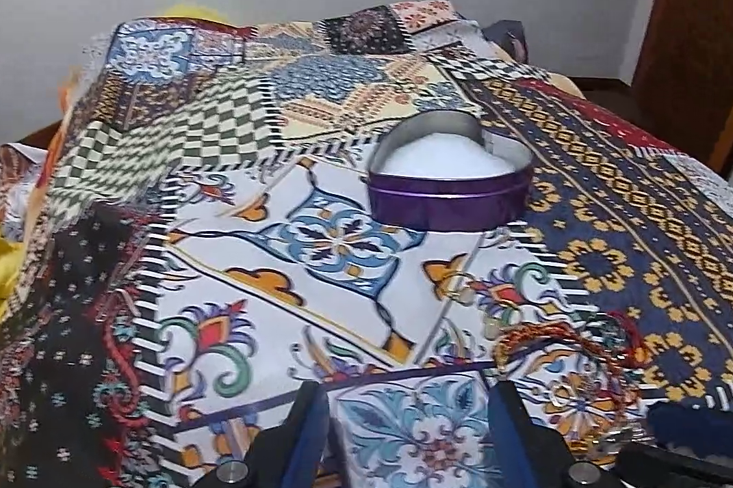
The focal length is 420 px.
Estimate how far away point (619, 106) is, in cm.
180.5
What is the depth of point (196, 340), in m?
0.15
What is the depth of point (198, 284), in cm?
17.0
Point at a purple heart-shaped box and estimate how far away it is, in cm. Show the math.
Location: (413, 202)
Opposite edges: (371, 159), (530, 186)
Span in the image = √((530 - 371)² + (186 - 159)²) = 161 px
Physical span ≈ 9.5 cm
Distance from the camera = focal length · physical span / span in the image = 420 · 9.5 / 161 = 24.8 cm
